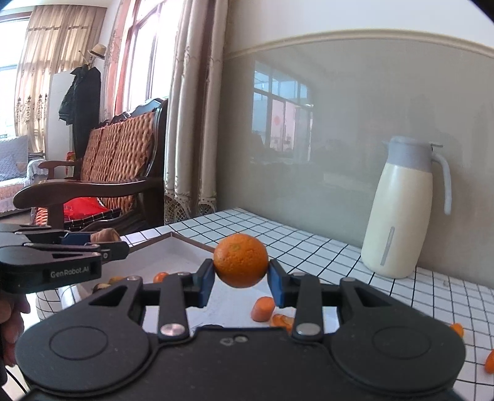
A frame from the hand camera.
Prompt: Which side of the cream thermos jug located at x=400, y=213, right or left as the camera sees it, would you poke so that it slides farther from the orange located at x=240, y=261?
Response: left

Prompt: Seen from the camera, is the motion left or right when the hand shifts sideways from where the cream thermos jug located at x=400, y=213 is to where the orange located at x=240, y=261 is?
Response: left

